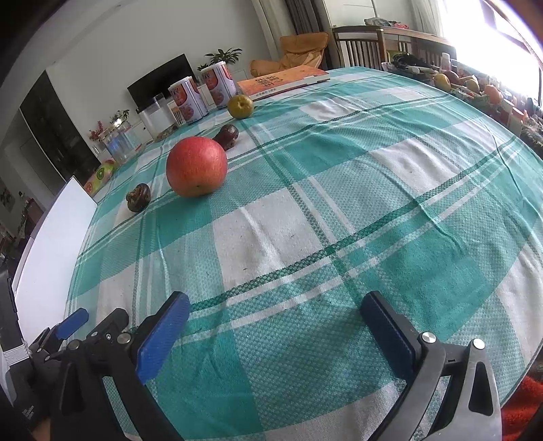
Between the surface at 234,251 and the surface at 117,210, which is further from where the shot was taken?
surface at 117,210

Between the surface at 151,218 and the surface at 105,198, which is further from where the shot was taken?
surface at 105,198

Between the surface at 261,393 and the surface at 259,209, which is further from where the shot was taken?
surface at 259,209

